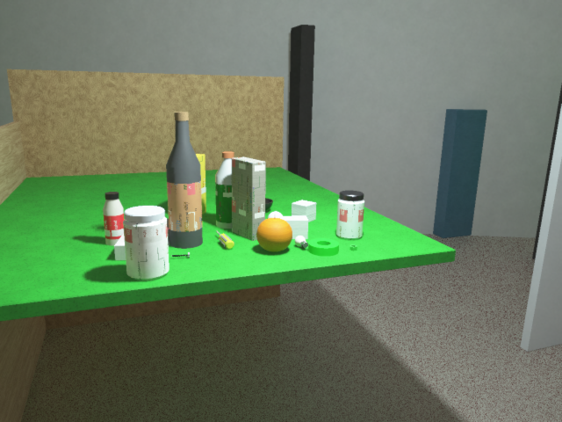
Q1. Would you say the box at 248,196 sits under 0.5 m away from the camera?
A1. no

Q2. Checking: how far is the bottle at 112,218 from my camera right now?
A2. 1.02 m

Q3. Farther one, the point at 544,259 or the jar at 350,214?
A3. the point at 544,259

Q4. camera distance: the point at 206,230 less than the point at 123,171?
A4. yes

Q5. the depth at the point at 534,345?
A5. 1.87 m

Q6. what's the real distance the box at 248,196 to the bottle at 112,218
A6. 0.31 m

